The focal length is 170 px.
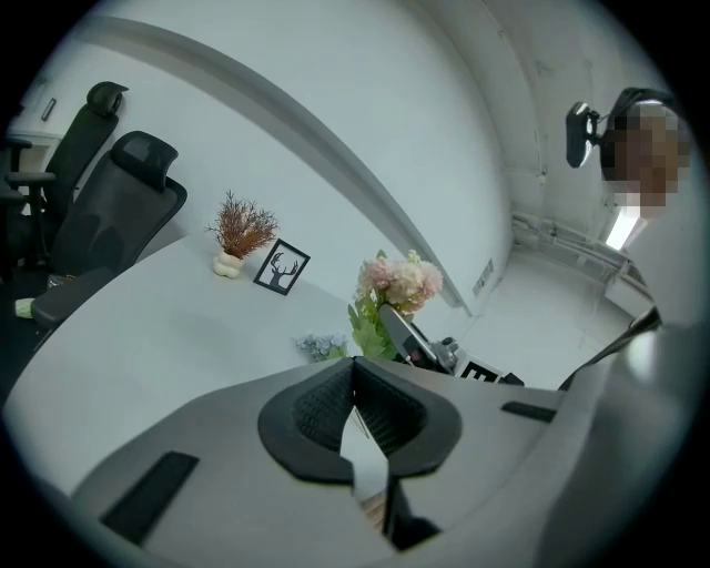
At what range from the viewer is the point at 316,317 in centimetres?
69.1

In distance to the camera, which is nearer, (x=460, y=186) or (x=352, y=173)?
(x=352, y=173)

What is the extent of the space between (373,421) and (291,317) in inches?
21.00

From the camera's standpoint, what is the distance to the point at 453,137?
35.10 inches

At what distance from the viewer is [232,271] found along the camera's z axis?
487 millimetres

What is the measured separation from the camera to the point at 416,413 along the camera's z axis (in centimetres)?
5.7

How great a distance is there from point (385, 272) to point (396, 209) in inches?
37.49

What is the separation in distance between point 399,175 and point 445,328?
7.678 ft

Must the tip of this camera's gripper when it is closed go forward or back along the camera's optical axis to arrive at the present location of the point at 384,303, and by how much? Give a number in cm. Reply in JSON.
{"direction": "forward", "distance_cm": 11.3}

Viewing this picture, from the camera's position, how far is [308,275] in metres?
1.022

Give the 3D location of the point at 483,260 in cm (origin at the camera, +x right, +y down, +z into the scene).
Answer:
(165.7, -24.5, 180.5)

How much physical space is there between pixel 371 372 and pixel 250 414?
6.3 cm

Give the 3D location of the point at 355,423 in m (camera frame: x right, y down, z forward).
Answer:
(0.007, 0.342, 0.325)

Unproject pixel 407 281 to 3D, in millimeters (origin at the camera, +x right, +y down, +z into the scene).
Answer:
(66, 2, 197)

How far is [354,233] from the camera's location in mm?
1052

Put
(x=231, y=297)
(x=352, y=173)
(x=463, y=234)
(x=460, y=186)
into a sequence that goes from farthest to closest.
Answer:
1. (x=463, y=234)
2. (x=460, y=186)
3. (x=352, y=173)
4. (x=231, y=297)

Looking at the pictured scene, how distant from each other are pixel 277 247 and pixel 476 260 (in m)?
2.067

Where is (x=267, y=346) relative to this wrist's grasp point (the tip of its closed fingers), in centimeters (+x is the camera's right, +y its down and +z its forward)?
(-21.6, 11.2, 25.9)

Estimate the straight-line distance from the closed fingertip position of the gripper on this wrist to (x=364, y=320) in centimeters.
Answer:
11.9

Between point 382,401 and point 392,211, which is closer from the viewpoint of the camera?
point 382,401

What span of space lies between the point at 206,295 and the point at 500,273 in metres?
3.618

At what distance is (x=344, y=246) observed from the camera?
1.059m

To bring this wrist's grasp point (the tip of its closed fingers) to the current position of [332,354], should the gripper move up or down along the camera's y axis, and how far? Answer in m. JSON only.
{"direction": "down", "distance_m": 0.143}

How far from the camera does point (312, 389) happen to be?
0.068 meters

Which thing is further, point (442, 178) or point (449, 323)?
point (449, 323)

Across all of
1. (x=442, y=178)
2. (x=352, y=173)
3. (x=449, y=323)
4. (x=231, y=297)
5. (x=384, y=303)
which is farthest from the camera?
(x=449, y=323)

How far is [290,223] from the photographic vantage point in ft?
2.779
